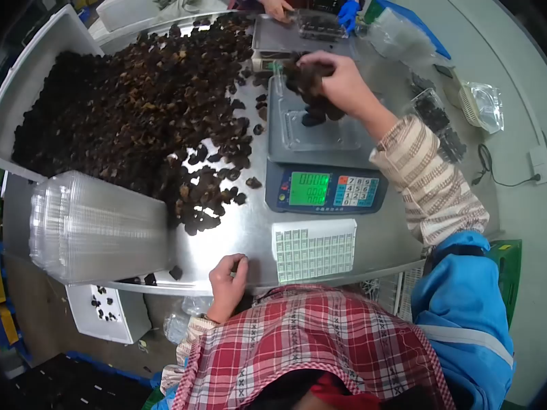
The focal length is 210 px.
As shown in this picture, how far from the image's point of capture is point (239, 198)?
54.2 centimetres

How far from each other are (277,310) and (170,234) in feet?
1.274

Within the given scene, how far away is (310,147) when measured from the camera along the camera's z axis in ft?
1.451

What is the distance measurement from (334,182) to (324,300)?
0.307 meters

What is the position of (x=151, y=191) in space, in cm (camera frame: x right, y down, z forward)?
(-30.3, -3.4, 45.8)

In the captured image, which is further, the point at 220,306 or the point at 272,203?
the point at 272,203

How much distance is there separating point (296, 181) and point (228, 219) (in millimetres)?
984

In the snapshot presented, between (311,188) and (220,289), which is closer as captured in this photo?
(220,289)

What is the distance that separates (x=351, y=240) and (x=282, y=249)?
0.606 feet

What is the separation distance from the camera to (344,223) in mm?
508

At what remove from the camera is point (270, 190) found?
1.627 ft

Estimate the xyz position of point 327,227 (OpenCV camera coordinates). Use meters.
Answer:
(0.134, 0.055, 0.506)

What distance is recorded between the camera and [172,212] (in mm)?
502

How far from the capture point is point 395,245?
742 millimetres

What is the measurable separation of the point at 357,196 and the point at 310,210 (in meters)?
0.127

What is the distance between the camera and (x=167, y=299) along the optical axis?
1.153m

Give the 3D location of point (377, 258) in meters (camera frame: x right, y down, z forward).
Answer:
(0.415, 0.215, 0.748)

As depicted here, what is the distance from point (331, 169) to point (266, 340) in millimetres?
386

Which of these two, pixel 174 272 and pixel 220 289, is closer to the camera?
pixel 220 289

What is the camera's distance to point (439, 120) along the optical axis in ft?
1.977

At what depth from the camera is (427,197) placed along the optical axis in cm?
21.9
